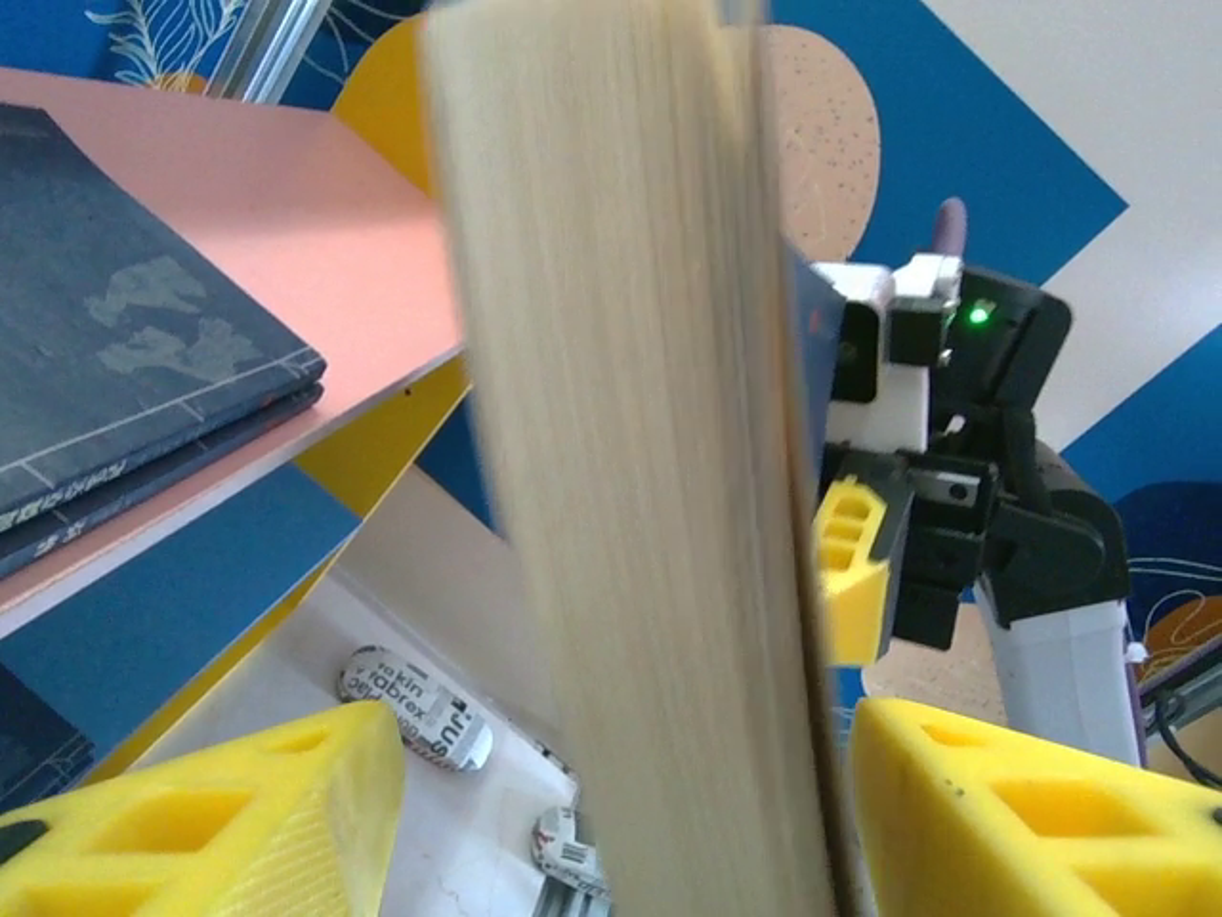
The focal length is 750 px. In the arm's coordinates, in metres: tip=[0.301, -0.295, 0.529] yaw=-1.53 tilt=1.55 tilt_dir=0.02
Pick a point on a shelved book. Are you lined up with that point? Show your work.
Shelved book: pixel (31, 539)
Where the gripper would land if lowered straight down: below the image
Offset right in the image ≈ -0.093 m
Offset up in the image ≈ 0.070 m
Image right, in the arm's axes = (cos(yaw), sin(yaw)) = (cos(-1.53), sin(-1.53)) = (0.041, -0.999)
Image up, in the arm's axes = (-sin(yaw), cos(yaw)) = (0.999, 0.041)
Move = offset right * image right + offset up * image up = -0.093 * (0.041, -0.999) + 0.070 * (0.999, 0.041) = (0.066, 0.096) m
New position = tip + move = (0.301, -0.295) + (0.066, 0.096) = (0.367, -0.199) m
Distance to move = sqrt(0.066^2 + 0.096^2) = 0.116 m
Lined up (within 0.02 m)? 0.116 >= 0.02, so no
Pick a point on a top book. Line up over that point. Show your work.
Top book: pixel (138, 352)
Where the gripper would land if lowered straight down: below the image
Offset right in the image ≈ -0.110 m
Offset up in the image ≈ 0.132 m
Image right, in the arm's axes = (cos(yaw), sin(yaw)) = (cos(-1.53), sin(-1.53)) = (0.041, -0.999)
Image up, in the arm's axes = (-sin(yaw), cos(yaw)) = (0.999, 0.041)
Move = offset right * image right + offset up * image up = -0.110 * (0.041, -0.999) + 0.132 * (0.999, 0.041) = (0.127, 0.115) m
New position = tip + move = (0.301, -0.295) + (0.127, 0.115) = (0.428, -0.180) m
Distance to move = sqrt(0.127^2 + 0.115^2) = 0.171 m
Lined up before the move (within 0.02 m)? 0.171 >= 0.02, so no
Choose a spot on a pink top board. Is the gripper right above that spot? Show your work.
Pink top board: pixel (277, 191)
Where the gripper would land if lowered straight down: below the image
Offset right in the image ≈ -0.151 m
Offset up in the image ≈ 0.337 m
Image right, in the arm's axes = (cos(yaw), sin(yaw)) = (cos(-1.53), sin(-1.53)) = (0.041, -0.999)
Image up, in the arm's axes = (-sin(yaw), cos(yaw)) = (0.999, 0.041)
Move = offset right * image right + offset up * image up = -0.151 * (0.041, -0.999) + 0.337 * (0.999, 0.041) = (0.330, 0.165) m
New position = tip + move = (0.301, -0.295) + (0.330, 0.165) = (0.631, -0.130) m
Distance to move = sqrt(0.330^2 + 0.165^2) = 0.369 m
Lined up (within 0.02 m)? 0.369 >= 0.02, so no
